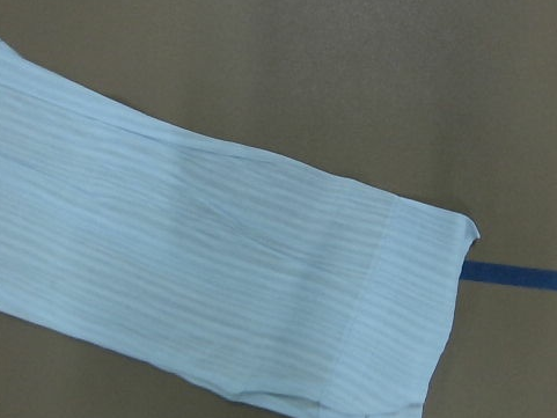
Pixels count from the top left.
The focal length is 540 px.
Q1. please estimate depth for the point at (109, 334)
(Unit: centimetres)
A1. The camera is 27.9 cm from the point at (109, 334).

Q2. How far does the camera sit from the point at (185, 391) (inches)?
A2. Approximately 10.9 in.

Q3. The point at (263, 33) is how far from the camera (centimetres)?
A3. Depth: 28.0 cm.

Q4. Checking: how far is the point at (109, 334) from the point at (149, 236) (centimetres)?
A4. Best guess: 5.4 cm.

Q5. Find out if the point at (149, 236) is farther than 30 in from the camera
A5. No.

